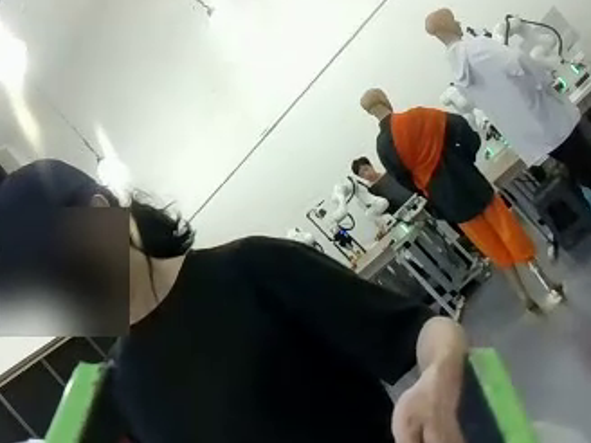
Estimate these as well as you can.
Question: Find the distance between the point at (481, 58) and the camera. Measure in feet. Digits only.
Answer: 9.5

Question: Find the distance between the point at (357, 110) and the camera. Measure in feet. Digits only.
Answer: 19.8

Question: Find the distance between the point at (418, 189) and the camera. Measure in feet. Digits only.
Answer: 11.6

